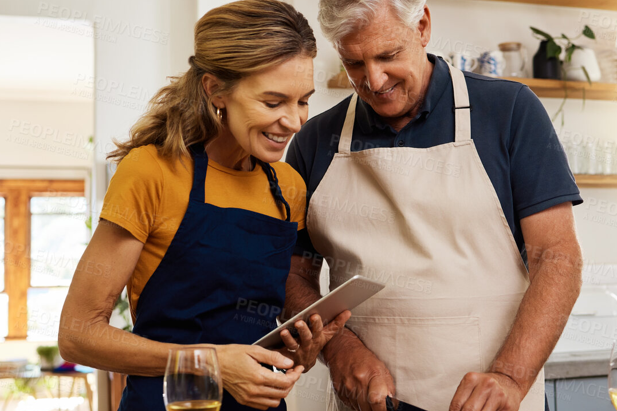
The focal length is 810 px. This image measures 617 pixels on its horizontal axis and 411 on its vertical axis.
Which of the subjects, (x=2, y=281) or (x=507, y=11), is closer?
(x=507, y=11)

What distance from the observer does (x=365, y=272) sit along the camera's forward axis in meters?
1.80

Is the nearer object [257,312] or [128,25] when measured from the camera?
[257,312]

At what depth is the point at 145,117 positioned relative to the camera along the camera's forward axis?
5.44 feet

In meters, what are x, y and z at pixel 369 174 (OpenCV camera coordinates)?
(0.14, -0.07, 1.86)

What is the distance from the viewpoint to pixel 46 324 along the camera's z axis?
9.85 meters

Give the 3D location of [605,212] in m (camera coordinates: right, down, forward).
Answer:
(1.39, 0.03, 3.75)

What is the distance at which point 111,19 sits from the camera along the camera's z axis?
5.18 metres

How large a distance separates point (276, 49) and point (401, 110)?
40 centimetres

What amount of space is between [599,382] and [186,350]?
227 cm

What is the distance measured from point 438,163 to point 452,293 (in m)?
0.29

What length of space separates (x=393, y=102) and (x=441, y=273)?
1.29 feet

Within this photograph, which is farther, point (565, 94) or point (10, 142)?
point (10, 142)

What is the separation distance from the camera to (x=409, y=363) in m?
1.75

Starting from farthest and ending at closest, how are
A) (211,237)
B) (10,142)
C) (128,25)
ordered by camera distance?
(10,142) → (128,25) → (211,237)

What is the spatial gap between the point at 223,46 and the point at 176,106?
0.16 metres

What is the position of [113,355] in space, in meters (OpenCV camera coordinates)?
(-0.34, 0.26, 1.43)

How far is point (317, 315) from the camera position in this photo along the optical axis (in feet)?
4.84

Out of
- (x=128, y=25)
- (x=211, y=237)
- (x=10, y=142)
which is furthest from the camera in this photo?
(x=10, y=142)

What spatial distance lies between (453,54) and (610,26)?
891mm

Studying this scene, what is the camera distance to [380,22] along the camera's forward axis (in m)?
1.71

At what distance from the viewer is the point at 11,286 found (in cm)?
977

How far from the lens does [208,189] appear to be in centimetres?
162
